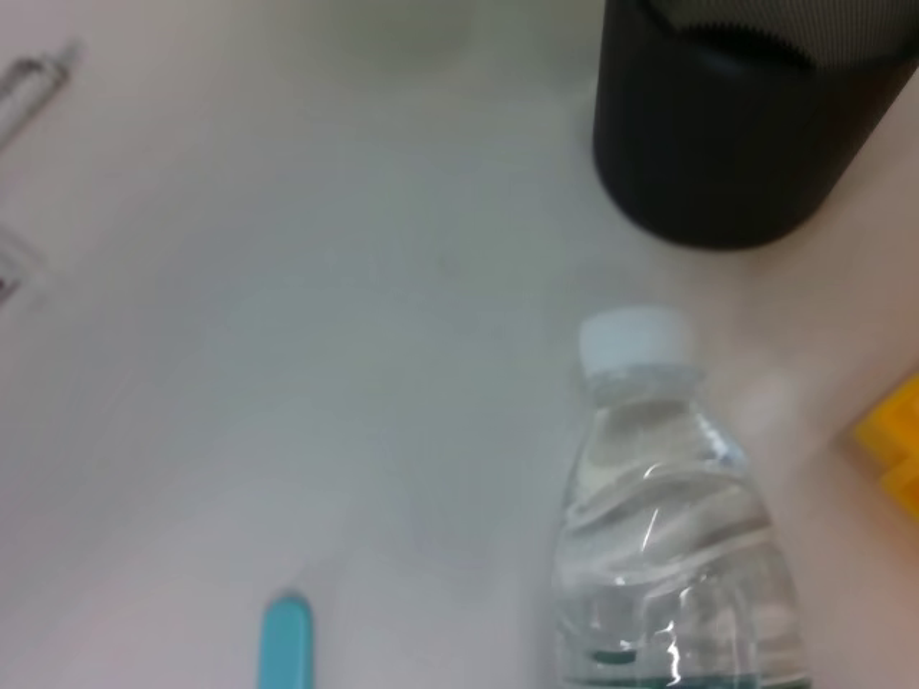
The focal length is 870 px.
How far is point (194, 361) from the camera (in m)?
0.28
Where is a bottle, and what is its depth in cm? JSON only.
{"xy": [668, 533], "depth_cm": 24.4}
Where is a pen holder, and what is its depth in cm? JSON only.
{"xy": [740, 116], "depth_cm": 20.5}
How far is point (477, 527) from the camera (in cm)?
26.0
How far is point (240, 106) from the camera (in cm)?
30.7
